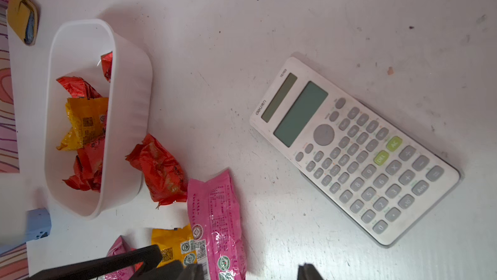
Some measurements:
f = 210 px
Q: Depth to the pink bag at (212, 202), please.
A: about 0.237 m
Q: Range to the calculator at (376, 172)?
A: about 0.182 m
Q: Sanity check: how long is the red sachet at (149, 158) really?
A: about 0.084 m
